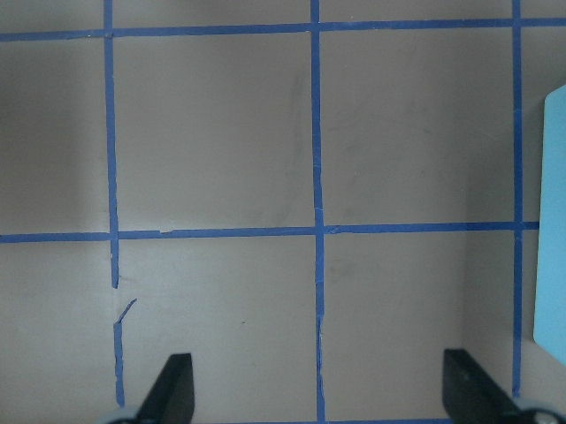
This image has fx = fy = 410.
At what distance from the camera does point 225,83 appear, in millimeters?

Estimated at 481 millimeters.

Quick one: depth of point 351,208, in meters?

It's 0.488 meters away.

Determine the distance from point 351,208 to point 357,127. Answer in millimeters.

roughly 96 millimeters

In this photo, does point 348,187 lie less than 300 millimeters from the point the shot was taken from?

Nope

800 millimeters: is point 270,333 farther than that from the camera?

Nope

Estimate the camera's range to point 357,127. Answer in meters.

It's about 0.483 meters away.

